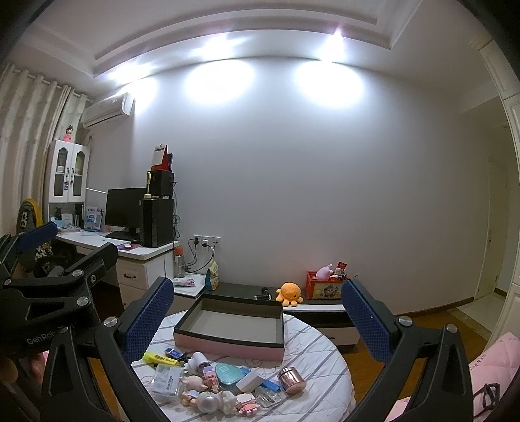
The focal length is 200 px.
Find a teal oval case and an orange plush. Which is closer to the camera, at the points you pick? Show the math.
Teal oval case: at (229, 372), depth: about 32.9 cm
Orange plush: at (288, 293), depth: about 130.9 cm
Comparison: 32.9 < 130.9
Closer: teal oval case
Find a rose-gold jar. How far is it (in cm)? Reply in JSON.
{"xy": [291, 379], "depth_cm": 29.8}
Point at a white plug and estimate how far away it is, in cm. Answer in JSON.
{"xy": [196, 359], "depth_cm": 34.3}
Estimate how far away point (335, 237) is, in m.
1.546
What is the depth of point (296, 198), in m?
1.554
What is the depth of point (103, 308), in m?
1.437
